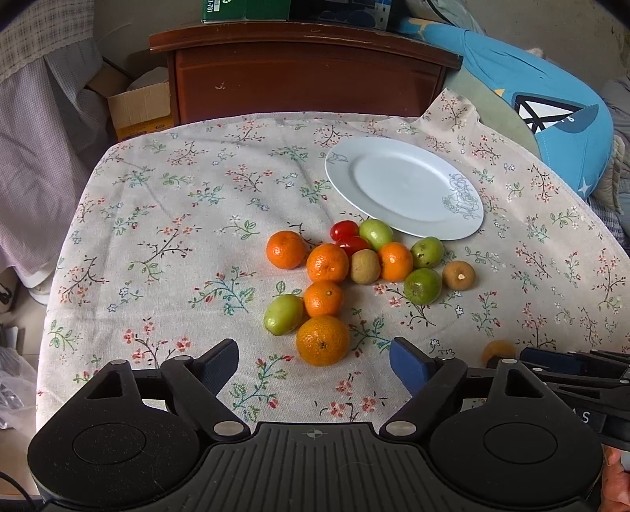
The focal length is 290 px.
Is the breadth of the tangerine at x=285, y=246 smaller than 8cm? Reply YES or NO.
YES

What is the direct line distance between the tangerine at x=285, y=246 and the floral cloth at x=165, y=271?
10.5cm

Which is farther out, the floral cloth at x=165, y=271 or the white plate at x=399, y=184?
The white plate

